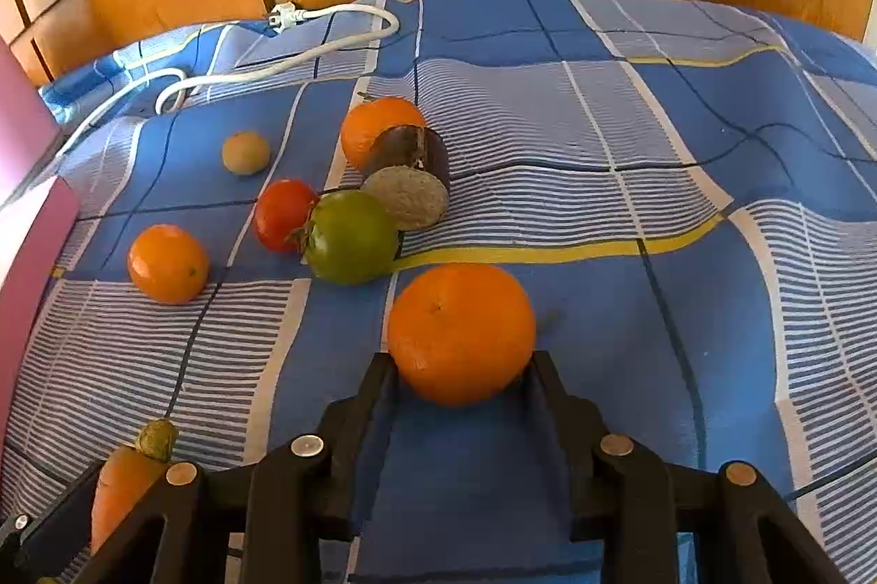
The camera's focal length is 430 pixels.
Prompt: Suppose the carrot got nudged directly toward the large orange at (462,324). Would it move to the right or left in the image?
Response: right

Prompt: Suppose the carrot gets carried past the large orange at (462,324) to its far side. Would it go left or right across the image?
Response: right

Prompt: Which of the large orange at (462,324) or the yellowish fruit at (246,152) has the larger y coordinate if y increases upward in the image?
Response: the yellowish fruit

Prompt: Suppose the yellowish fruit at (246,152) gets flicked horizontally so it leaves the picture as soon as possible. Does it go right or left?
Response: left

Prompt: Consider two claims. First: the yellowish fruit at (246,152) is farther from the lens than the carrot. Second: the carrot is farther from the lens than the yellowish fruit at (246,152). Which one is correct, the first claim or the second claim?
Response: the first claim

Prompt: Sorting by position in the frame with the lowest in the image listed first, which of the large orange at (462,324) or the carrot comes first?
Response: the carrot

